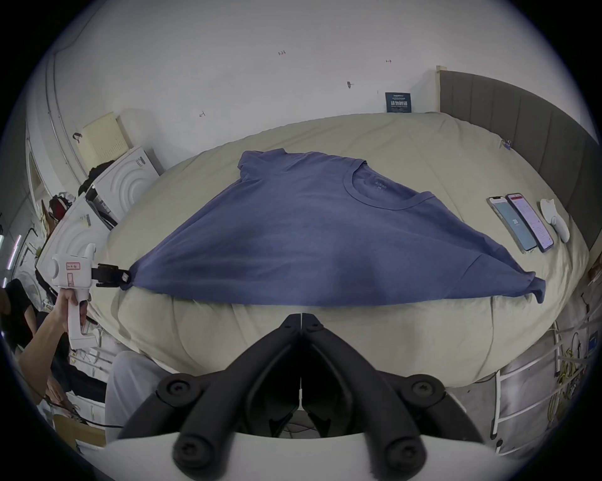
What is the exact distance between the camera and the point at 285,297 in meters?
0.22

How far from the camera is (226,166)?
0.60m

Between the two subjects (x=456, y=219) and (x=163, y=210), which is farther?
(x=163, y=210)

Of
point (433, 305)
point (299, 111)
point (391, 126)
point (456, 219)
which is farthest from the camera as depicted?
point (299, 111)

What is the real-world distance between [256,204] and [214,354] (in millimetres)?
282

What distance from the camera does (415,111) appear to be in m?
0.80

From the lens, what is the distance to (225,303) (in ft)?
0.76

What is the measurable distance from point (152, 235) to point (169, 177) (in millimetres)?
671

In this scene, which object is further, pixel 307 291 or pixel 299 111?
pixel 299 111

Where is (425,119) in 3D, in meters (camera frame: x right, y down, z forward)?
(0.593, -0.578, 0.575)

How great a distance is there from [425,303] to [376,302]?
0.06 m

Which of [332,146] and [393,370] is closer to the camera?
[393,370]

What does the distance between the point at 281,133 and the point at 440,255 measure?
818 mm

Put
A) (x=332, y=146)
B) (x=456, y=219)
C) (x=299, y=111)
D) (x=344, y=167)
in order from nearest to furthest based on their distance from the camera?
(x=456, y=219), (x=344, y=167), (x=332, y=146), (x=299, y=111)

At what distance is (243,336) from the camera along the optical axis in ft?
0.65

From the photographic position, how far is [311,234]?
271mm

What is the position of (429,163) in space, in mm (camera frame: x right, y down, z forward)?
(314, -189, 337)

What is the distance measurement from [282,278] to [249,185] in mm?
268

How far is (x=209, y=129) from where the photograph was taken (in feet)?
3.31

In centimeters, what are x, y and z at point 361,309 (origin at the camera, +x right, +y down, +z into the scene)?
(7.1, 8.0, 19.1)

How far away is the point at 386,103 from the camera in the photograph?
0.82 m

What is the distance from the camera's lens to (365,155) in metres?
0.41

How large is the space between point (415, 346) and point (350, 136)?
605 millimetres
